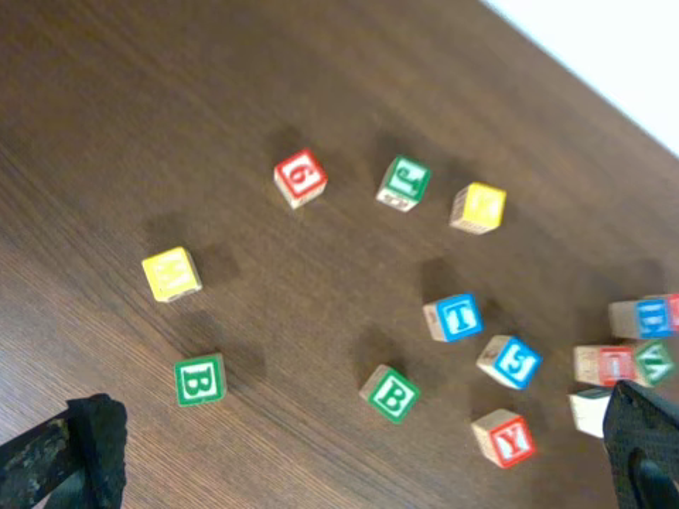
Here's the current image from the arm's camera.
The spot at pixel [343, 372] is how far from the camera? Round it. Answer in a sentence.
In camera coordinates, the spot at pixel [343, 372] has a depth of 36 centimetres.
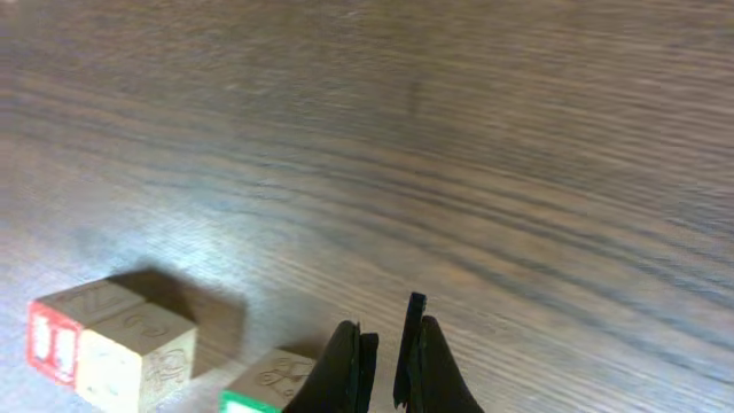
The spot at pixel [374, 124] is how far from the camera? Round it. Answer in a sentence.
In camera coordinates, the spot at pixel [374, 124] has a depth of 13 centimetres.
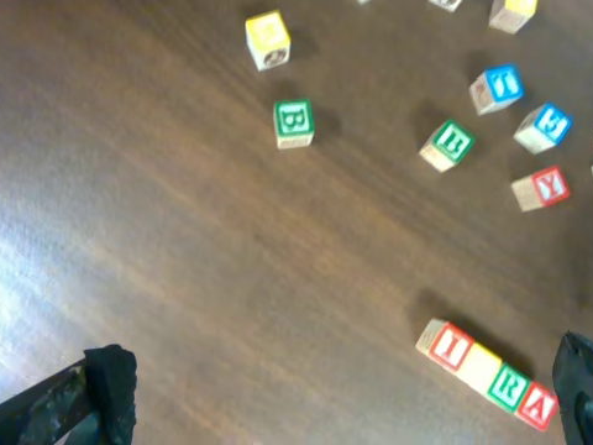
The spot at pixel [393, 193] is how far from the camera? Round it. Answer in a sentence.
In camera coordinates, the spot at pixel [393, 193] has a depth of 36 centimetres.
